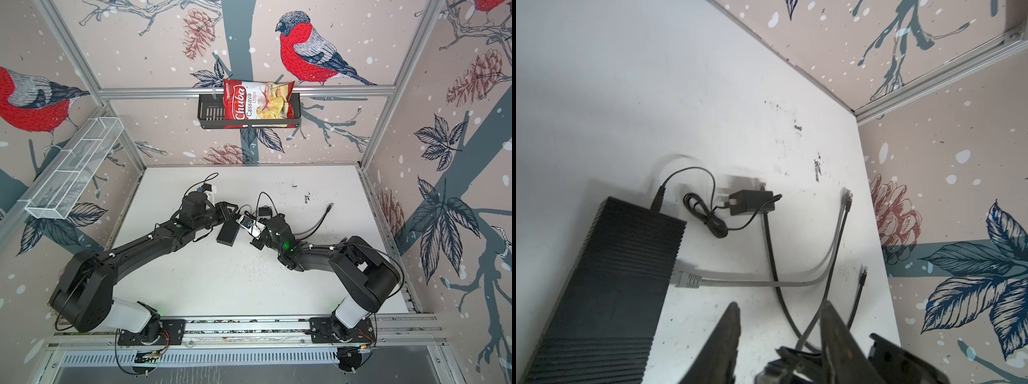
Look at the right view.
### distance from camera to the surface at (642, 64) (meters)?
0.242 m

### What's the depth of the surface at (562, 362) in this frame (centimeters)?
13.9 cm

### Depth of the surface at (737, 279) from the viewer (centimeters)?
26.6 cm

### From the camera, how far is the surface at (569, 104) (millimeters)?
189 mm

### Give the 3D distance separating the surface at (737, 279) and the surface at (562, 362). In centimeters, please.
15.4 cm

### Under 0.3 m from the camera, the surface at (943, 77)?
nope

